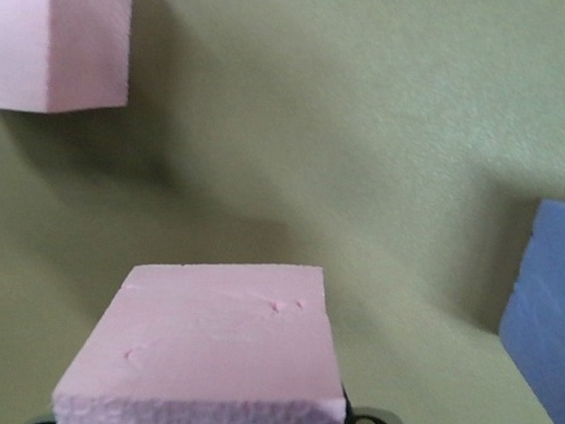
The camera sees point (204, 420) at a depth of 10.1 centimeters.
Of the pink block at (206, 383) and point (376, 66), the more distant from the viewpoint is point (376, 66).
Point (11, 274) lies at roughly 21.0 centimeters from the camera.
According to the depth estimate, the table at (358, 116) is 18.5 centimeters from the camera.
